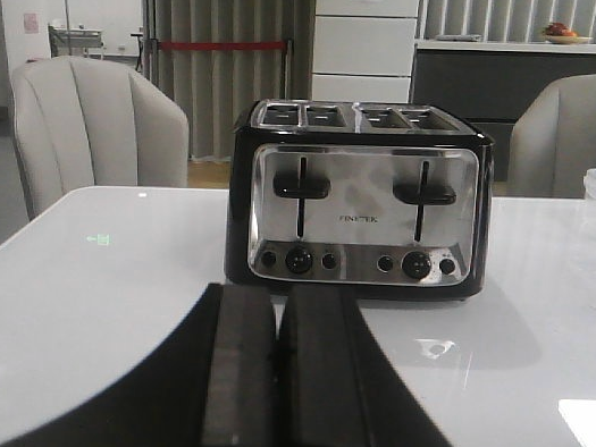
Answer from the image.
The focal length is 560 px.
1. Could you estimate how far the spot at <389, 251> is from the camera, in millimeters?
554 mm
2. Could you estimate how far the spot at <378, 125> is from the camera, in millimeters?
597 mm
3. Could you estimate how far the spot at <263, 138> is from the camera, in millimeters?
522 mm
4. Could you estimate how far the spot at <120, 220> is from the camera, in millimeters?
777 mm
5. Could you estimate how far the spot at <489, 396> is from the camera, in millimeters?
443 mm
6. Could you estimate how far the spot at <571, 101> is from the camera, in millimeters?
1654 mm
